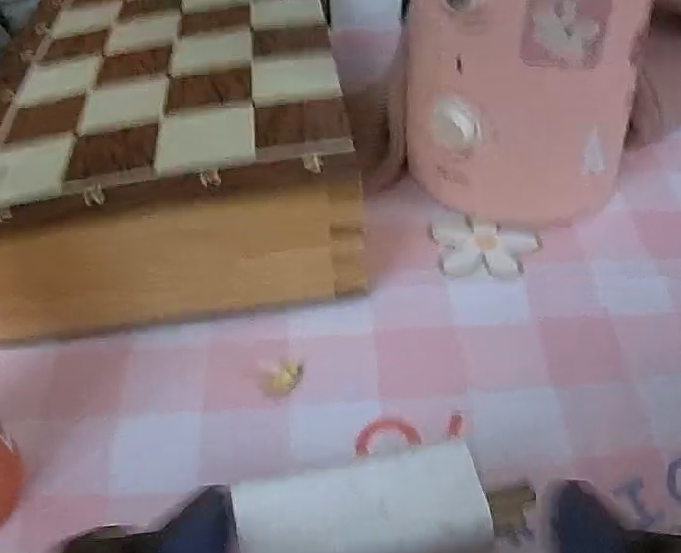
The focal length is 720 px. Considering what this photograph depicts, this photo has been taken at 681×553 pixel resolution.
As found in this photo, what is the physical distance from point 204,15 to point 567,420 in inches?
8.78

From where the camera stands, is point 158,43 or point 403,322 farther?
point 158,43

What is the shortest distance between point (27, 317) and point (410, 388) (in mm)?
126

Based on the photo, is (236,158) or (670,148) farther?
(670,148)

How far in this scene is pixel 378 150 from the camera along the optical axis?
283mm

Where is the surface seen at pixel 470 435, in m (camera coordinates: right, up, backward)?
(0.037, -0.045, -0.200)

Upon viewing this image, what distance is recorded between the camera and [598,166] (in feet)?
0.810

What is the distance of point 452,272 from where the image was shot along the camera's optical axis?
9.73 inches

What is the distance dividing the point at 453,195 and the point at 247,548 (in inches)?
6.54

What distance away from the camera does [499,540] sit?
176 millimetres

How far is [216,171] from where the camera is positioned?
0.696 ft

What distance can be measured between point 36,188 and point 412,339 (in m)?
0.130

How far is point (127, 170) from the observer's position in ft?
0.711

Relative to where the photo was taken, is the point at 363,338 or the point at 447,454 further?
the point at 363,338

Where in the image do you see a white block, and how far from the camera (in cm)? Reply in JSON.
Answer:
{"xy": [366, 516], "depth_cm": 13.7}

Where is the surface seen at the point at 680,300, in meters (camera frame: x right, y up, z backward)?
(0.120, -0.007, -0.234)

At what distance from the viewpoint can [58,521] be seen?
0.604 ft

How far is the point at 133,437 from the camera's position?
20.4cm
